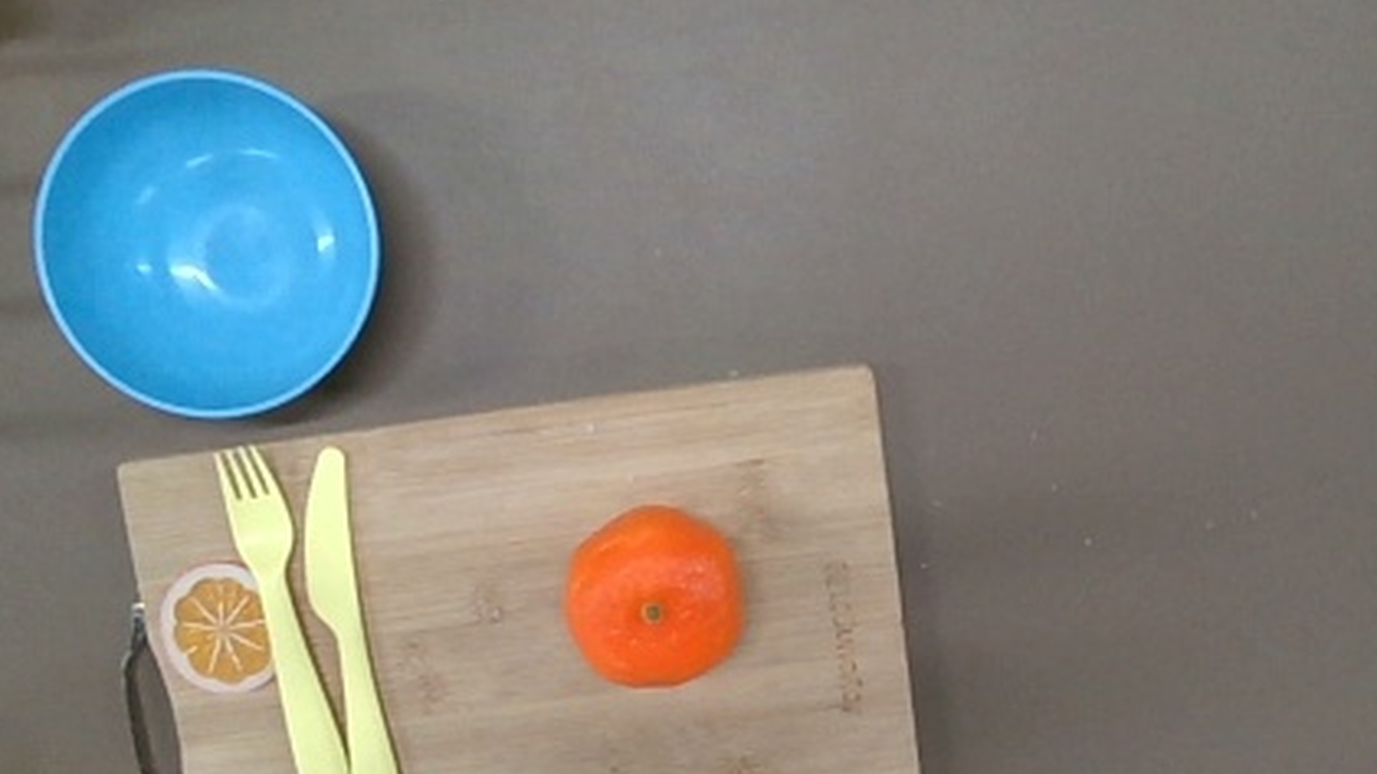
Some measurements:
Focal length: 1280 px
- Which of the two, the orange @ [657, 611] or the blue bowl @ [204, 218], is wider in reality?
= blue bowl
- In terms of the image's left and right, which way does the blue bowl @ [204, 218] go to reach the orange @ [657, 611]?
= right
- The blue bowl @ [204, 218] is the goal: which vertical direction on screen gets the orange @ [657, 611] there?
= up
